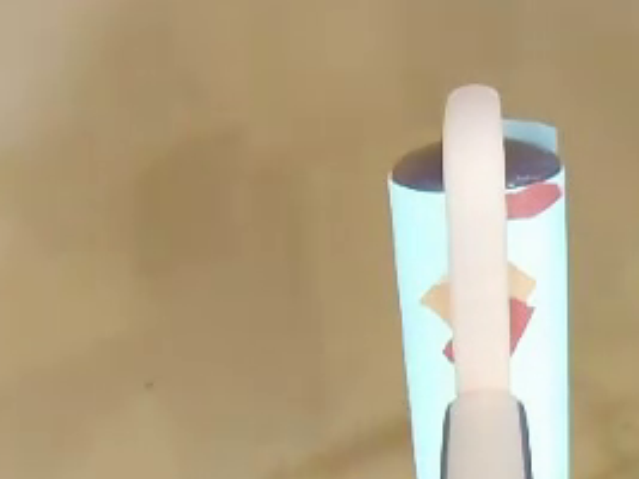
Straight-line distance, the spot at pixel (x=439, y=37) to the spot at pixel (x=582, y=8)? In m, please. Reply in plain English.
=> Straight-line distance, the spot at pixel (x=439, y=37) to the spot at pixel (x=582, y=8): 0.054 metres.
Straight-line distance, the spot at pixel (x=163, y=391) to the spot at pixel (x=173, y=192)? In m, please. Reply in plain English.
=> Straight-line distance, the spot at pixel (x=163, y=391) to the spot at pixel (x=173, y=192): 0.079 metres.
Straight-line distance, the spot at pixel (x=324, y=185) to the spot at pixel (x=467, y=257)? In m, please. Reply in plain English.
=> Straight-line distance, the spot at pixel (x=324, y=185) to the spot at pixel (x=467, y=257): 0.165 metres.
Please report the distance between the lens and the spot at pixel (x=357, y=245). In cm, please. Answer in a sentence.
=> The distance from the camera to the spot at pixel (x=357, y=245) is 32.3 centimetres.
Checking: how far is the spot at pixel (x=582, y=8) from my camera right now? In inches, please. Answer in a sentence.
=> In camera coordinates, the spot at pixel (x=582, y=8) has a depth of 11.8 inches.
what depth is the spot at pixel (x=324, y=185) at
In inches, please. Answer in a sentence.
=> The range from the camera to the spot at pixel (x=324, y=185) is 12.4 inches.
